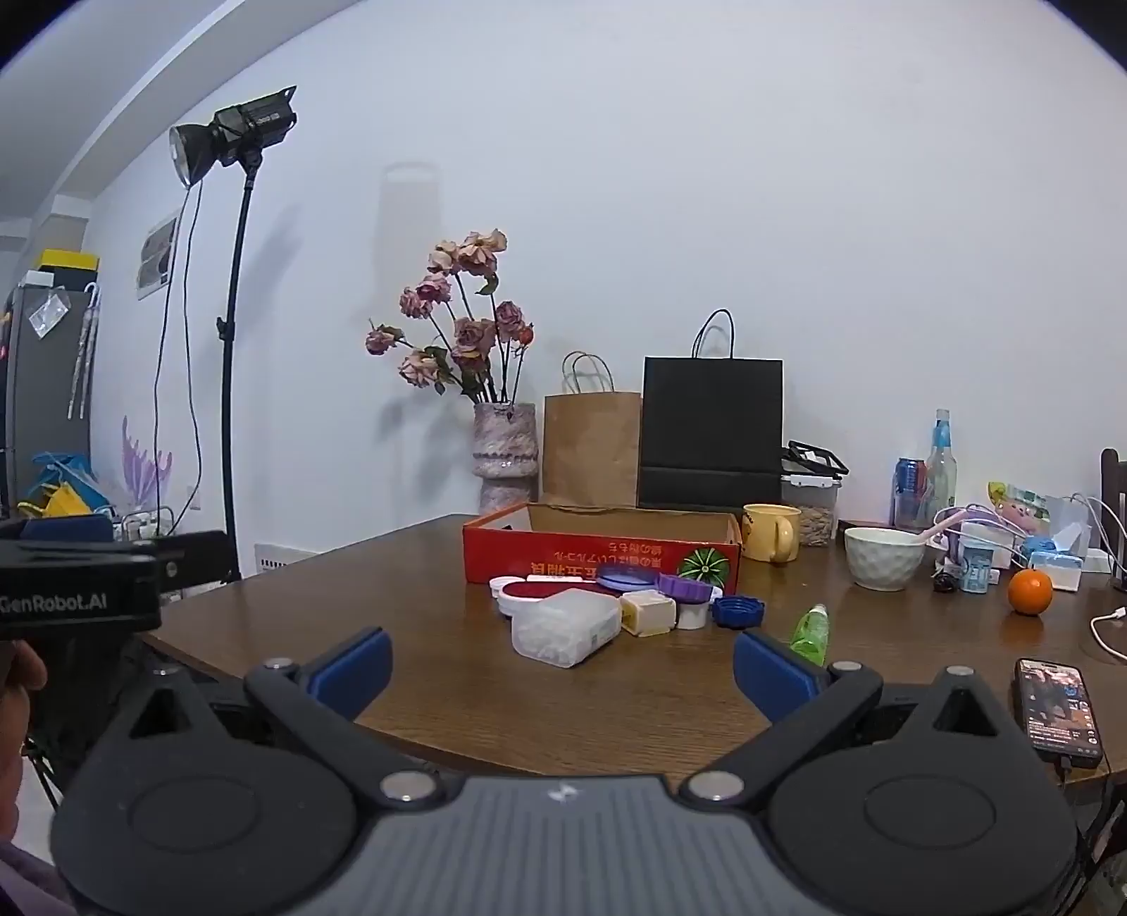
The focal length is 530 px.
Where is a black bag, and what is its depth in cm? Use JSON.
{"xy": [710, 447], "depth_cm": 88.3}
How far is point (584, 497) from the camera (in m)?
1.00
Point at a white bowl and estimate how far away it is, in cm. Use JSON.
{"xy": [882, 558], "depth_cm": 57.0}
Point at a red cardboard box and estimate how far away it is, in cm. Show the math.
Position in the image: (526, 539)
Edges: (463, 541), (740, 552)
Apparent size = √((740 − 463)² + (552 − 541)²) = 277 px
Physical size ≈ 32.4 cm
Distance from the camera = focal length × physical size / apparent size = 530 × 32.4 / 277 = 62.0 cm
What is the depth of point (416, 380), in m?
0.94
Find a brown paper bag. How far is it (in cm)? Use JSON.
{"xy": [589, 428], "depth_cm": 100.2}
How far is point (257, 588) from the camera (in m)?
0.57
